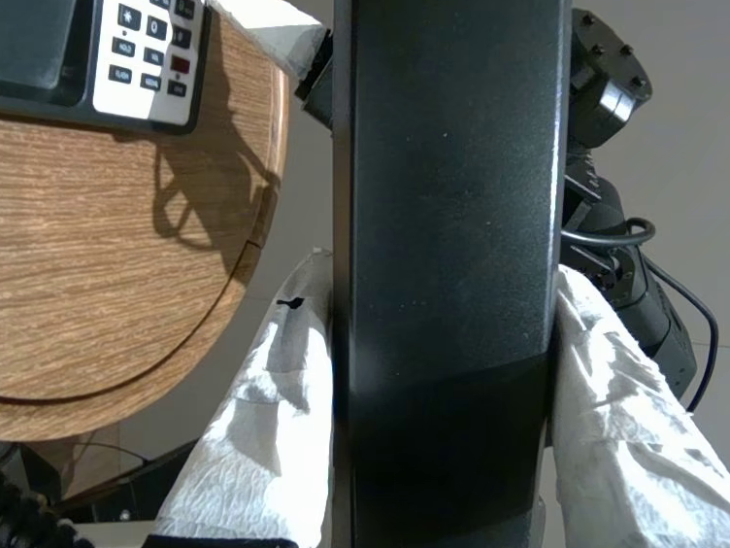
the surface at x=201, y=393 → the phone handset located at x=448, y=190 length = 107.5 centimeters.
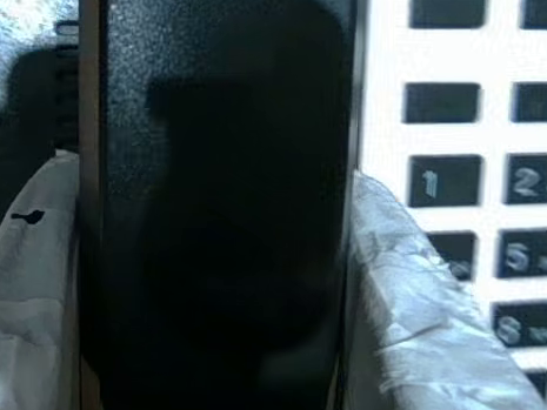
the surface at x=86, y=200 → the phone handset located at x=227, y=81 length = 2.8 centimeters.
